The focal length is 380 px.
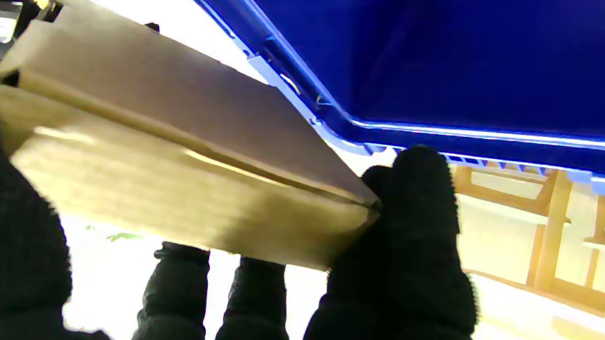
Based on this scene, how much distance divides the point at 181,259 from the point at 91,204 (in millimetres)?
50

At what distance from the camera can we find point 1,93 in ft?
0.21

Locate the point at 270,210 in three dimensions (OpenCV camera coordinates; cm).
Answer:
(-0.9, 1.1, 10.0)

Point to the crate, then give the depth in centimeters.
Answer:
(497, 35), 26.2 centimeters

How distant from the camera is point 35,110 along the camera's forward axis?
0.07 metres

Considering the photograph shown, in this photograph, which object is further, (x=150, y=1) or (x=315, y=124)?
(x=150, y=1)

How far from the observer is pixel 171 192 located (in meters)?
0.09

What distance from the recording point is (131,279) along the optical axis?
0.70 metres

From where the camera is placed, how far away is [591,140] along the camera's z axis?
19.8 cm

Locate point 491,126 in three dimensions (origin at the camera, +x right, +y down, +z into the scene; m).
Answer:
(0.104, -0.024, 0.230)

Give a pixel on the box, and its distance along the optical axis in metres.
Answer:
(168,173), 0.084 metres

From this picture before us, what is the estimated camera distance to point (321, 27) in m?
0.26

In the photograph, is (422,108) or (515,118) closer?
(515,118)

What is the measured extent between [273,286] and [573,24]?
0.744ft

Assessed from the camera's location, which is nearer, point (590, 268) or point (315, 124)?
point (315, 124)

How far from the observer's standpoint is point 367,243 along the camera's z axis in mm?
113

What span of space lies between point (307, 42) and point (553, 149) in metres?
0.15

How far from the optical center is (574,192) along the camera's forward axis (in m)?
0.57

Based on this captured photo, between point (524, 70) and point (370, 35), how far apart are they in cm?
10.5
